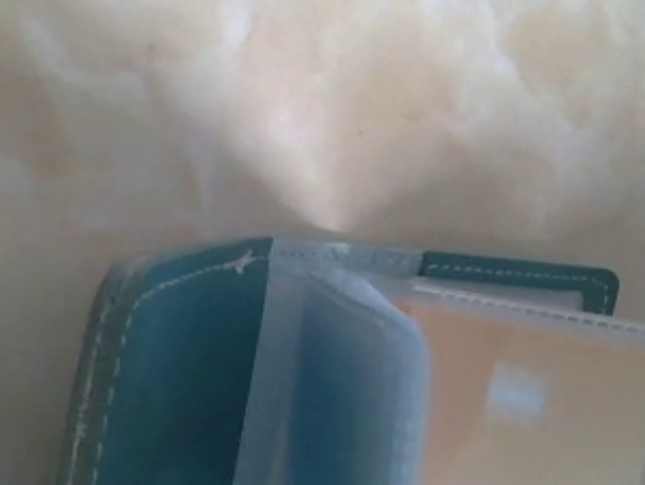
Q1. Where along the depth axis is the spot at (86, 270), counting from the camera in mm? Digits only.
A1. 123

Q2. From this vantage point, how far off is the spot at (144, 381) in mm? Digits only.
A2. 126

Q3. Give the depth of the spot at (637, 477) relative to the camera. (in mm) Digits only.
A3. 119

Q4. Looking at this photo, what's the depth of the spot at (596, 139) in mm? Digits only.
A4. 201

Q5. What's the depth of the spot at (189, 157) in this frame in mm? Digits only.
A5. 133

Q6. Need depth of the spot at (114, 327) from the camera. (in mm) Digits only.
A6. 124

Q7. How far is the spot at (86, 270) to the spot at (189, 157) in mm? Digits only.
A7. 24

